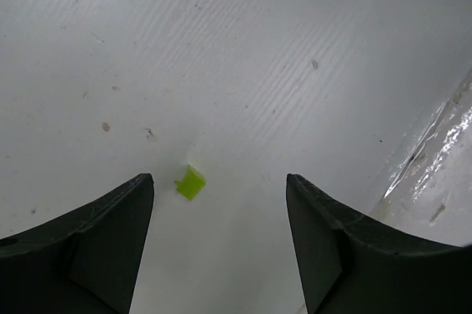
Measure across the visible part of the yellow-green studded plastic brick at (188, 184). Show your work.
Physical span ≈ 1.9 cm
Edge pixels: (182, 193), (199, 172)
Span in the image = sqrt((199 - 182)^2 + (193 - 172)^2) = 27 px
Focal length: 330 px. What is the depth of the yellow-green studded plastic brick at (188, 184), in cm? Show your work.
Depth = focal length * physical span / span in the image = 330 * 1.9 / 27 = 23.2 cm
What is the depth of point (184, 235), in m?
0.231
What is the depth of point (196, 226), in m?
0.232
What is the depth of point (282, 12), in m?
0.212
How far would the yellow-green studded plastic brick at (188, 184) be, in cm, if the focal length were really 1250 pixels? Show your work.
Depth = focal length * physical span / span in the image = 1250 * 1.9 / 27 = 88.0 cm
